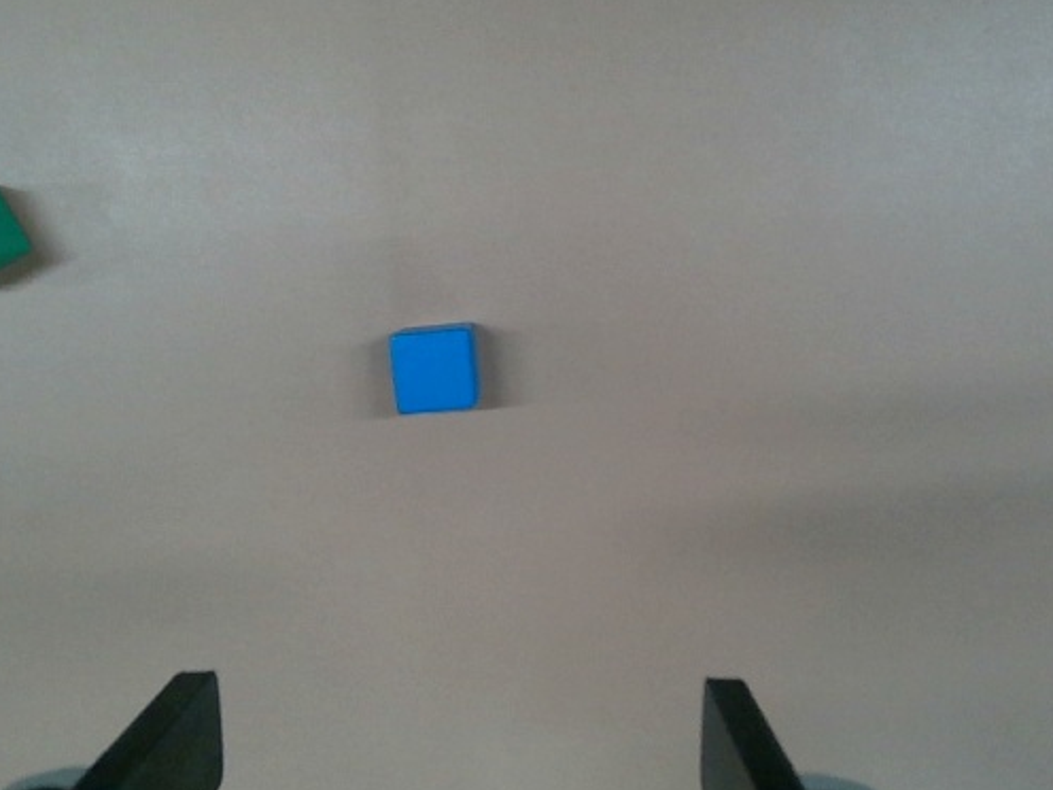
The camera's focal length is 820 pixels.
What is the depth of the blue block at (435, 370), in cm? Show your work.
Real size ≈ 5.0 cm
Edge pixels: (430, 328), (440, 410)
Size in the image = √((440 - 430)² + (410 - 328)²) = 83 px
Depth = focal length · real size / size in the image = 820 · 5.0 / 83 = 49.4 cm
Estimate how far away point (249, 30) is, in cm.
51.4
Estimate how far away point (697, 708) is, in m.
0.595
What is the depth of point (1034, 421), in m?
0.552
